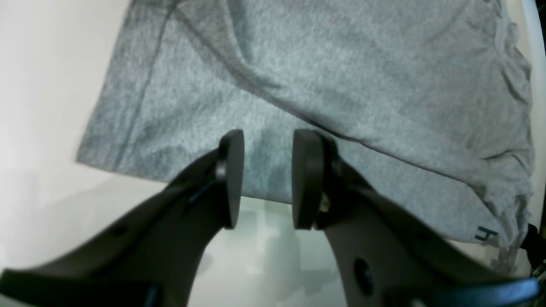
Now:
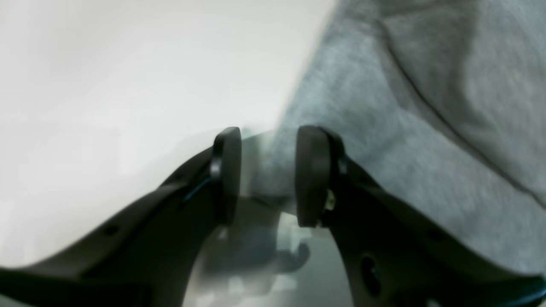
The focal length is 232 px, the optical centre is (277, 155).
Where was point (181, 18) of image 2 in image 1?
out of view
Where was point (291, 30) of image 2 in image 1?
[112, 19]
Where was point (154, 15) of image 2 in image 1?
out of view
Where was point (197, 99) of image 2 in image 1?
[20, 87]
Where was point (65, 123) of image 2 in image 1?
out of view
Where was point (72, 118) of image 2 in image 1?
out of view
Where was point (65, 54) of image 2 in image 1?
out of view
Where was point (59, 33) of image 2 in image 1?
out of view
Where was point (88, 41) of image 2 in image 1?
out of view
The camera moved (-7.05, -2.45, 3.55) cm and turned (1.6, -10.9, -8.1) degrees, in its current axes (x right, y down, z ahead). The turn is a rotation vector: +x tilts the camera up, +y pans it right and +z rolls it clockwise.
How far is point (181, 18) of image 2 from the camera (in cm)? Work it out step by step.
In image 1: out of view, so can't triangulate
Depth by eye ≈ 11.4 cm
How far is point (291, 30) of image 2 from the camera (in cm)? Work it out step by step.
In image 1: (112, 19)
Lens distortion: small
Corrected for the turn = (112, 19) rotated by (-1.6, 10.9, 8.1) degrees = (190, 24)
Parallax in x = 190 - 291 = -101 px
Pixels from centre = 190 - 277 = -87 px
Depth = (focal length × move right - pixels from centre × move ahead) / parallax = (232 × (-7.05) - (-87) × 3.55) / (-101) = (-1635.6 - (-308.85)) / (-101) = -1326.75 / (-101) = 13.1 cm
